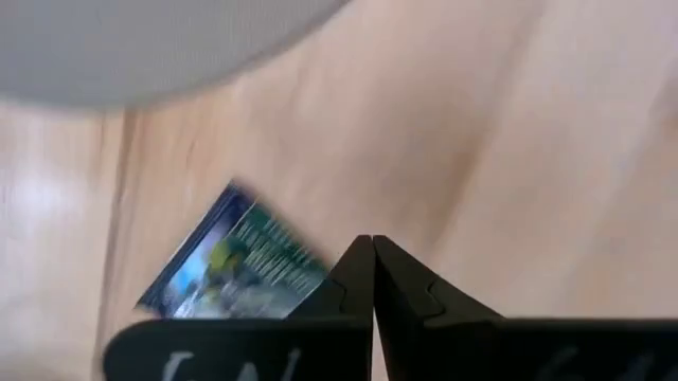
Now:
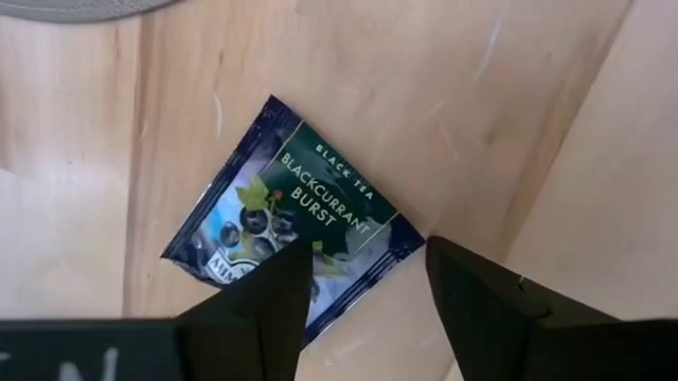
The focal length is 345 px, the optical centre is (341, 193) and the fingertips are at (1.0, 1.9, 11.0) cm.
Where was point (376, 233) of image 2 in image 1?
[314, 287]
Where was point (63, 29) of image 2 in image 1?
[54, 124]
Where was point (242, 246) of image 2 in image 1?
[206, 297]
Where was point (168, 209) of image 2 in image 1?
[142, 265]
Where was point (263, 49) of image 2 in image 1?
[226, 144]
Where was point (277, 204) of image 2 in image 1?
[237, 263]
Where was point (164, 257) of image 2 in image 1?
[138, 304]
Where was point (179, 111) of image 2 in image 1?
[155, 186]
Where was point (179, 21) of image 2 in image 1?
[158, 120]
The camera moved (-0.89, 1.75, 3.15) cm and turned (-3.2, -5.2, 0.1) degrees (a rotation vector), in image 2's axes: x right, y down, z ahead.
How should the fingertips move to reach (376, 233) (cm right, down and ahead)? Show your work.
Match in image 1: (314, 287)
Lens distortion: small
Corrected for the turn = (314, 287) rotated by (3.2, 5.2, -0.1) degrees = (346, 266)
Disparity in y = 266 - 233 = 33 px
Pixels from centre = 266 - 193 = 73 px
Depth = (focal length × move down - pixels from centre × move ahead) / disparity = (345 × 1.75 - 73 × 3.15) / 33 = (603.75 - 229.95) / 33 = 373.8 / 33 = 11.3 cm
Right of the camera = (x - centre x) × depth / focal length = (376 - 341) × 11.3 / 345 = 1.1 cm
Down from the camera = (y - centre y) × depth / focal length = (233 - 193) × 11.3 / 345 = 1.3 cm
From the fingertips = (right, down, depth) - fingertips = (1.1, 1.3, 11.3) - (1.0, 1.9, 11.0) = (0.1, -0.6, 0.3) cm
Between the fingers? maybe
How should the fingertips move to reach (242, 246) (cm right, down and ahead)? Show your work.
Match in image 1: (206, 297)
Lens distortion: small
Corrected for the turn = (206, 297) rotated by (3.2, 5.2, -0.1) degrees = (243, 274)
Disparity in y = 274 - 246 = 28 px
Pixels from centre = 274 - 193 = 81 px
Depth = (focal length × move down - pixels from centre × move ahead) / disparity = (345 × 1.75 - 81 × 3.15) / 28 = (603.75 - 255.15) / 28 = 348.6 / 28 = 12.5 cm
Right of the camera = (x - centre x) × depth / focal length = (242 - 341) × 12.5 / 345 = -3.6 cm
Down from the camera = (y - centre y) × depth / focal length = (246 - 193) × 12.5 / 345 = 1.9 cm
From the fingertips = (right, down, depth) - fingertips = (-3.6, 1.9, 12.5) - (1.0, 1.9, 11.0) = (-4.6, 0.0, 1.5) cm
Between the fingers? maybe
